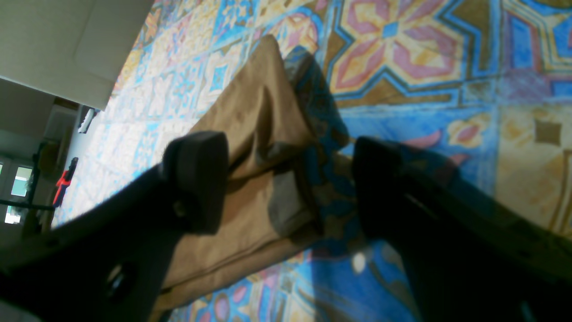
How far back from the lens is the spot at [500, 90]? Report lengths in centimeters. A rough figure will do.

9 centimeters

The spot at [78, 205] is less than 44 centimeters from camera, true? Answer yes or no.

No

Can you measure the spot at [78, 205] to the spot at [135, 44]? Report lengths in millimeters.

441 millimeters

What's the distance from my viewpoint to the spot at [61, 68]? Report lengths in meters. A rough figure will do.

0.58 meters

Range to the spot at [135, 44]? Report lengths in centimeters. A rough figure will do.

59 centimeters

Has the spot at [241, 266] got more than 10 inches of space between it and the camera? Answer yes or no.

No

